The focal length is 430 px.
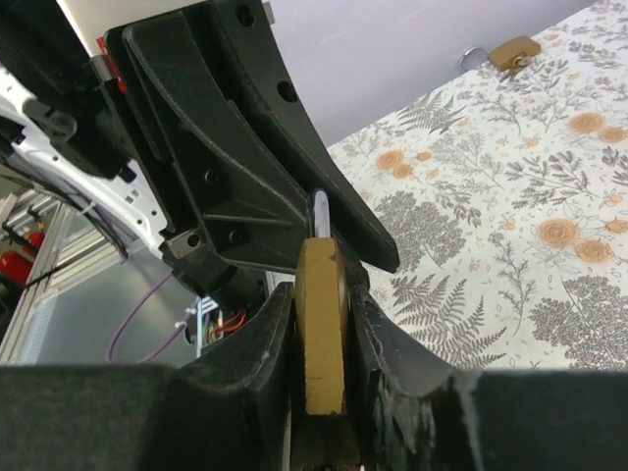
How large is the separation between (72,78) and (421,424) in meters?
0.24

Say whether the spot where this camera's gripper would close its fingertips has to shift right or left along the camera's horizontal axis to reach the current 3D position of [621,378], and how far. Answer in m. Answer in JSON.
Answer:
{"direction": "right", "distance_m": 0.021}

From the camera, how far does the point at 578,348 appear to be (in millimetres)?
367

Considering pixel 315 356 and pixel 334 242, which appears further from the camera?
pixel 334 242

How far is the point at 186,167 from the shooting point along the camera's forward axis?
0.17 metres

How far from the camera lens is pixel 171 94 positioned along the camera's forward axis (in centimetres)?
14.9

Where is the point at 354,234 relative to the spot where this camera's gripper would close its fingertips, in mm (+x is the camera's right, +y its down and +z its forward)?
(11, -21, 9)

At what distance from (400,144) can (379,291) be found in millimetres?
275

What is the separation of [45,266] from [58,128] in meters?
0.84

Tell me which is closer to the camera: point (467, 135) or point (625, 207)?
point (625, 207)

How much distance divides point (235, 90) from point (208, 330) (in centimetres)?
48.1

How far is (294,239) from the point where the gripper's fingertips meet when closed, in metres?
0.03

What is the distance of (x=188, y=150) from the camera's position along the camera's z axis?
0.17 meters

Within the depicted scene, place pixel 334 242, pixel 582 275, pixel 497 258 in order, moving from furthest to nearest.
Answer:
pixel 497 258 → pixel 582 275 → pixel 334 242

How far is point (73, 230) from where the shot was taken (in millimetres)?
1025

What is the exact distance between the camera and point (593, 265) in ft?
1.34

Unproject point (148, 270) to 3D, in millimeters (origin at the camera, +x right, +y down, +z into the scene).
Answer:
(-296, 63, 768)

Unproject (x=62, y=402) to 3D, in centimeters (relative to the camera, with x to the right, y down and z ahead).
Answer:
(-1.9, 1.3, 3.3)

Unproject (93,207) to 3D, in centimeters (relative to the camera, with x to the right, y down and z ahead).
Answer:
(-40.3, -5.1, 78.6)

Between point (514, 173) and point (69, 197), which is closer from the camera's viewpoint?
point (514, 173)

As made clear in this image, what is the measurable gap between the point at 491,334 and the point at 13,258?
106.09 inches

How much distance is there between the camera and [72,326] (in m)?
0.76

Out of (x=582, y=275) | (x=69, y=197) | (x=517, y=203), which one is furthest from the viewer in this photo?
(x=69, y=197)

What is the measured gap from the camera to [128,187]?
0.47 m

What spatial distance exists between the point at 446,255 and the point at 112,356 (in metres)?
0.52

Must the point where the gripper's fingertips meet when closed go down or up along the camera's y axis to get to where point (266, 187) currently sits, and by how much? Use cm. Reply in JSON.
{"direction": "up", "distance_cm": 3.7}

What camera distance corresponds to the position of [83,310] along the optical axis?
777 millimetres
